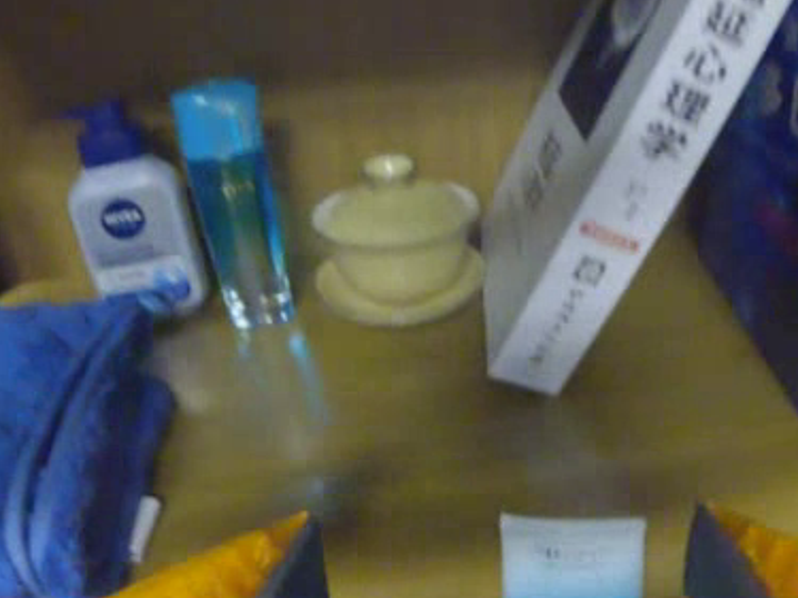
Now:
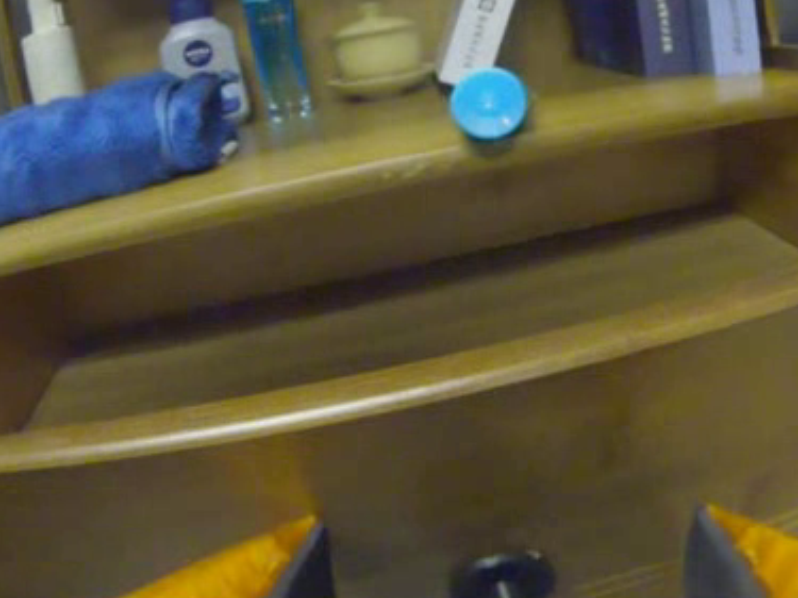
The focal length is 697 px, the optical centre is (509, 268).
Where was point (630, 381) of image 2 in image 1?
moved
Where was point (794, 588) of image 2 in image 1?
on the gripper
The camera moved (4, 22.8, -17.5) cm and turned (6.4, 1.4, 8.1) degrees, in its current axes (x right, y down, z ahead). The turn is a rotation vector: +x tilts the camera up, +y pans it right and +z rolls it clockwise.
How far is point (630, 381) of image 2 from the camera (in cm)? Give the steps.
Same point in image 1: it moved, so can't triangulate
Estimated depth: about 14.3 cm
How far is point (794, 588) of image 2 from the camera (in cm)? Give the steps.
Same point in image 1: it moves with the camera, so can't triangulate
Estimated depth: about 10.5 cm
